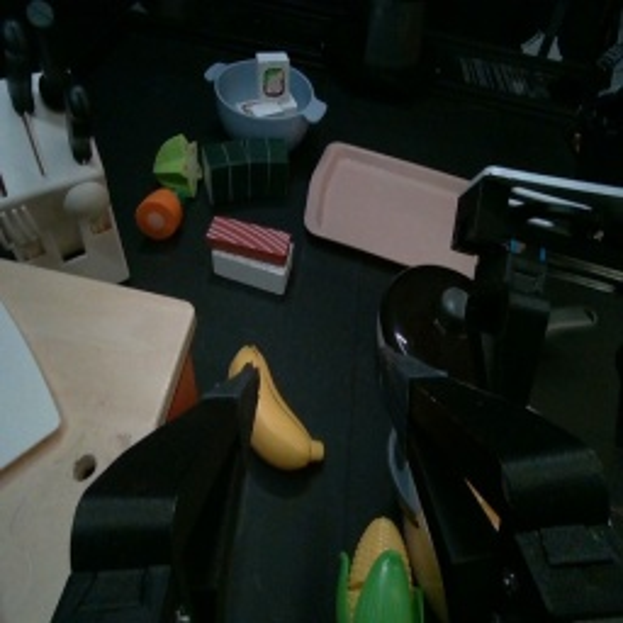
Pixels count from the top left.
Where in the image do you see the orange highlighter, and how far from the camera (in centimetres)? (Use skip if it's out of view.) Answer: skip
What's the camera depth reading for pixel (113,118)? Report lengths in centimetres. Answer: 50.3 cm.
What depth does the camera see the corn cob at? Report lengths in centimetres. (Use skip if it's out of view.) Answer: 19.3 cm.
